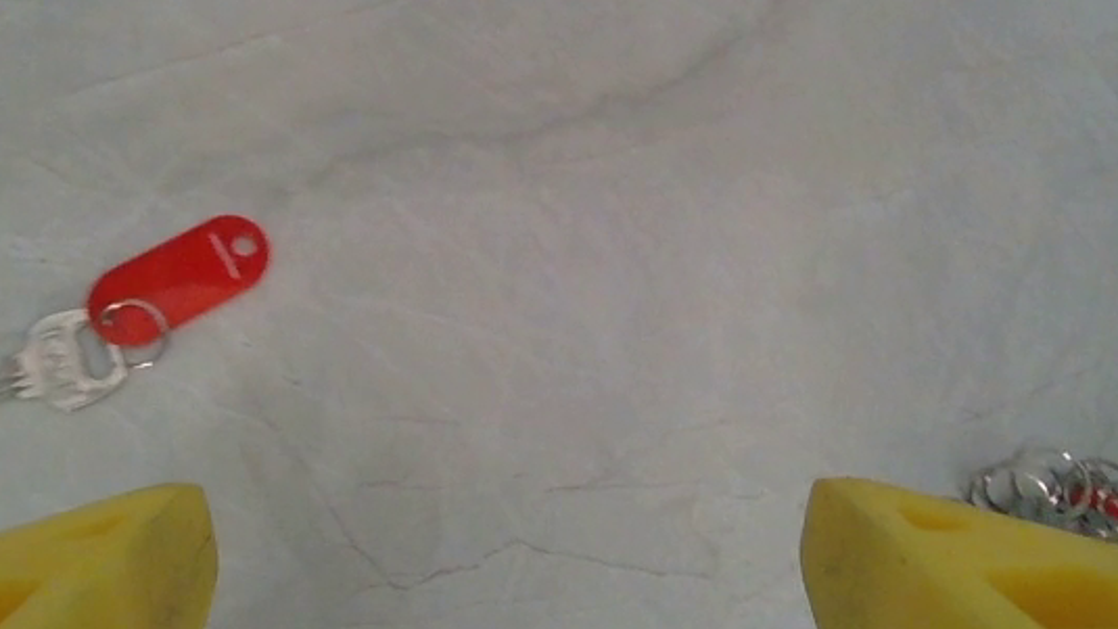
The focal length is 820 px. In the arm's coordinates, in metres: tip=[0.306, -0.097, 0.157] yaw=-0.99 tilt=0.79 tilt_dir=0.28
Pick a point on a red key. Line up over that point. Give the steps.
Red key: at (178, 274)
Where the gripper would land: (360, 487)
Gap right in the image ≈ -0.051 m
Gap up in the image ≈ 0.055 m
Image right, in the arm's axes = (cos(yaw), sin(yaw)) = (cos(-0.99), sin(-0.99)) = (0.549, -0.836)
Image up, in the arm's axes = (-sin(yaw), cos(yaw)) = (0.836, 0.549)
Move = gap right × image right + gap up × image up = -0.051 × (0.549, -0.836) + 0.055 × (0.836, 0.549) = (0.018, 0.073) m
Target = tip + move = (0.306, -0.097) + (0.018, 0.073) = (0.324, -0.024) m
Length of the move = √(0.018² + 0.073²) = 0.075 m
Already lined up (within 0.02 m)? 0.075 ≥ 0.02, so no
